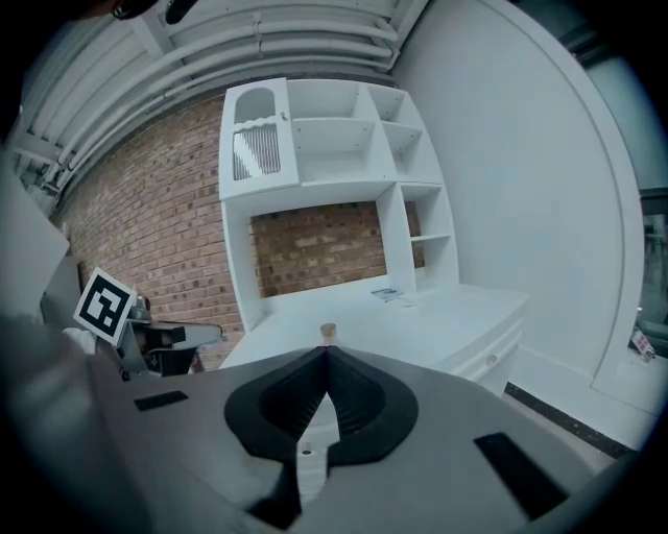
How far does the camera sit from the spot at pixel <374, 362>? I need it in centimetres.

approximately 8.1 centimetres

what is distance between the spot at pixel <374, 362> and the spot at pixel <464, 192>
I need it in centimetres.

approximately 105.9 centimetres

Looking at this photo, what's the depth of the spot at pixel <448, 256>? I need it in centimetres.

approximately 69.0 centimetres

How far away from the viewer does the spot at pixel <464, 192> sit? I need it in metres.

approximately 0.693 metres

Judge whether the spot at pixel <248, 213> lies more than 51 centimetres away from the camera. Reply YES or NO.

YES

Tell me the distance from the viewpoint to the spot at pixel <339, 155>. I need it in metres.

approximately 0.772 metres

